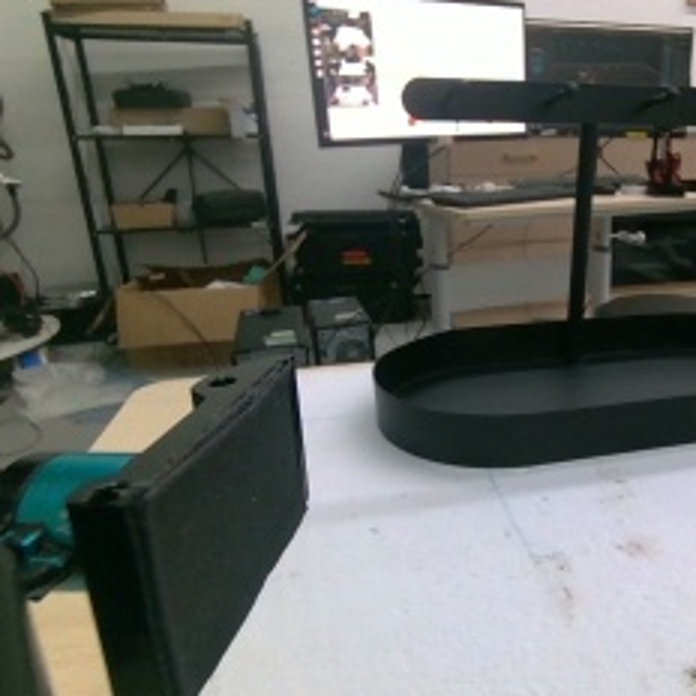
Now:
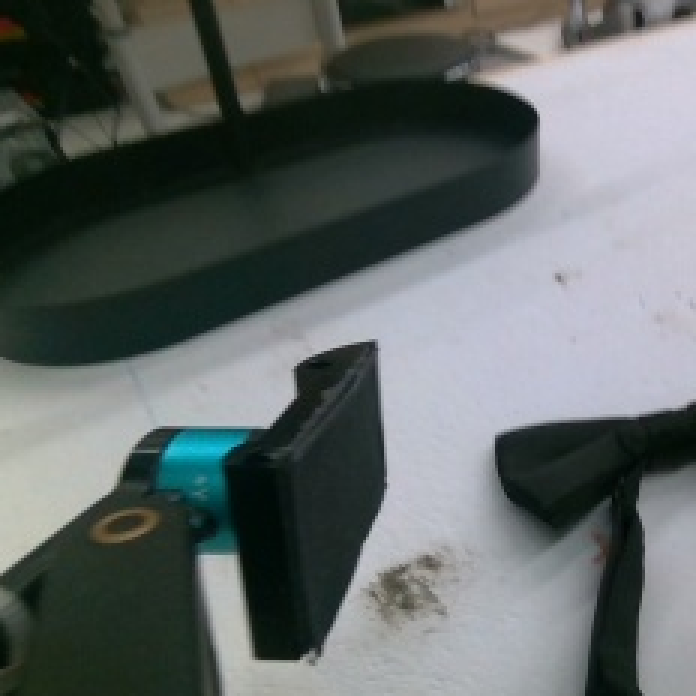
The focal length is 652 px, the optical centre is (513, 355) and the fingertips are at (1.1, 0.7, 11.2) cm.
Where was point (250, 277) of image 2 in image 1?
[589, 428]
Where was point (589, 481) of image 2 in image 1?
out of view
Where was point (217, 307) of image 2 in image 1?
[559, 445]
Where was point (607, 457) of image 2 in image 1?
out of view
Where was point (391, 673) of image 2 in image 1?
out of view
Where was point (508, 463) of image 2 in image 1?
out of view
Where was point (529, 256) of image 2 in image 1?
out of view
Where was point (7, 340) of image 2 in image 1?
[406, 433]
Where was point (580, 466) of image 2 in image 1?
out of view
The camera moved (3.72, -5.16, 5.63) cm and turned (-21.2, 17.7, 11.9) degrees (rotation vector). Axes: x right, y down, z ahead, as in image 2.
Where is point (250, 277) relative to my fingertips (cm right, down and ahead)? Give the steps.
Same point in image 1: (589, 428)
Lens distortion: small
Without the rotation = (589, 428) rotated by (21.2, -17.7, -11.9) degrees = (372, 186)
Shift in x = 372 - 250 = 122 px
Pixels from centre = 372 - 513 = -141 px
Depth = (focal length * move right - pixels from centre * move ahead) / shift = (652 * 3.72 - (-141) * 5.63) / 122 = (2425.44 - (-793.83)) / 122 = 3219.27 / 122 = 26.4 cm
Right of the camera = (x - centre x) * depth / focal length = (250 - 513) * 26.4 / 652 = -10.6 cm
Down from the camera = (y - centre y) * depth / focal length = (277 - 355) * 26.4 / 652 = -3.2 cm
Offset = (right, down, depth) - fingertips = (-10.6, -3.2, 26.4) - (1.1, 0.7, 11.2) = (-11.7, -3.9, 15.2) cm
Between the fingers? no
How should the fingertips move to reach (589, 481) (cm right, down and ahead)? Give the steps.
Same point in image 1: out of view, so can't triangulate
Depth ~ 18.4 cm
Right of the camera = (x - centre x) * depth / focal length = (589 - 513) * 18.4 / 652 = 2.1 cm
Down from the camera = (y - centre y) * depth / focal length = (481 - 355) * 18.4 / 652 = 3.6 cm
Offset = (right, down, depth) - fingertips = (2.1, 3.6, 18.4) - (1.1, 0.7, 11.2) = (1.0, 2.9, 7.2) cm
Between the fingers? no
